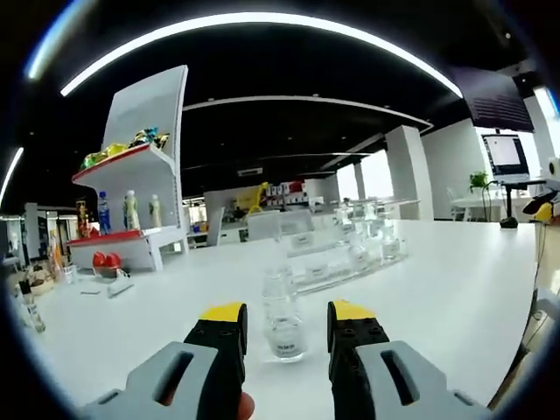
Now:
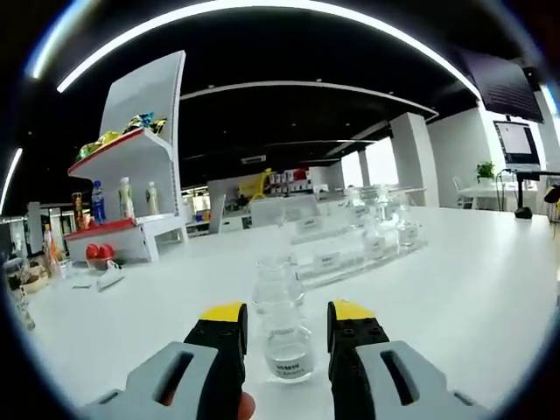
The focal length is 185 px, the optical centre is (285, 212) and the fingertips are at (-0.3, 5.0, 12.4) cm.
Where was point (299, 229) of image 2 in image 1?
[294, 244]
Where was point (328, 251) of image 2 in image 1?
[318, 263]
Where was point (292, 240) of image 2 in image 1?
[288, 253]
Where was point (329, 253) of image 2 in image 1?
[319, 265]
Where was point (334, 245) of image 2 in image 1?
[325, 257]
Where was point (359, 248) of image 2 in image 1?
[345, 261]
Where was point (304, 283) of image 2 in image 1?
[299, 290]
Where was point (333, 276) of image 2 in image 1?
[323, 284]
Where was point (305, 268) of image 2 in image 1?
[299, 277]
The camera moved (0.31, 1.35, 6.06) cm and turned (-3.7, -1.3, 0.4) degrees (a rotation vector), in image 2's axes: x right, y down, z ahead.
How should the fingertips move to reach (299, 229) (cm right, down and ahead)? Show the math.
Same point in image 1: (294, 244)
Lens distortion: small
Without the rotation = (294, 244) rotated by (3.7, 1.3, -0.4) degrees = (298, 232)
Disparity in y = 232 - 229 = 3 px, too small to triangulate
Depth ≈ 34.0 cm
Right of the camera = (x - centre x) · depth / focal length = (299 - 285) · 34.0 / 185 = 2.6 cm
Down from the camera = (y - centre y) · depth / focal length = (229 - 212) · 34.0 / 185 = 3.1 cm
Offset = (right, down, depth) - fingertips = (2.6, 3.1, 34.0) - (-0.3, 5.0, 12.4) = (2.9, -1.9, 21.6) cm
Between the fingers? no
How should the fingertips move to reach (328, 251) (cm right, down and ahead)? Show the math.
Same point in image 1: (318, 263)
Lens distortion: small
Without the rotation = (318, 263) rotated by (3.7, 1.3, -0.4) degrees = (322, 250)
Disparity in x = 322 - 328 = -6 px, too small to triangulate
Depth ≈ 30.9 cm
Right of the camera ≈ 7.4 cm
Down from the camera ≈ 6.7 cm
Offset = (right, down, depth) - fingertips = (7.4, 6.7, 30.9) - (-0.3, 5.0, 12.4) = (7.7, 1.7, 18.5) cm
Between the fingers? no
